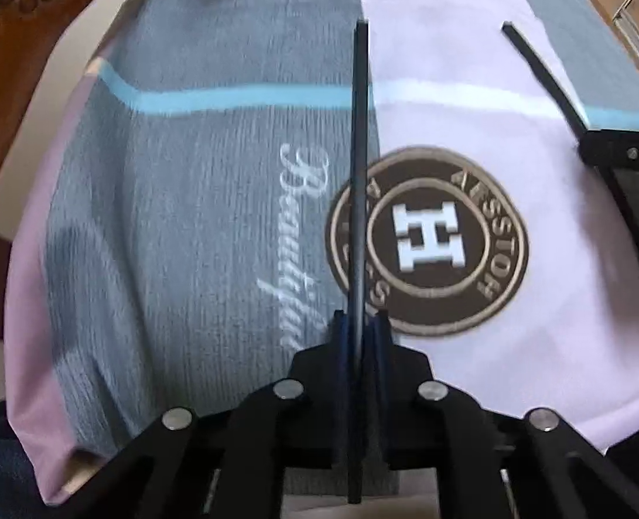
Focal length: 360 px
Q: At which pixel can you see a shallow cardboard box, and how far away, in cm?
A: I can't answer that: there isn't a shallow cardboard box in the photo.
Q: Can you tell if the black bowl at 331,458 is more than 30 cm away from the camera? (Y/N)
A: This photo doesn't show any black bowl.
Q: Work out how far point 349,103 is from the camera's viewpoint.
A: 16.3 cm
Q: Where in the image can you see the cloth?
A: 219,162
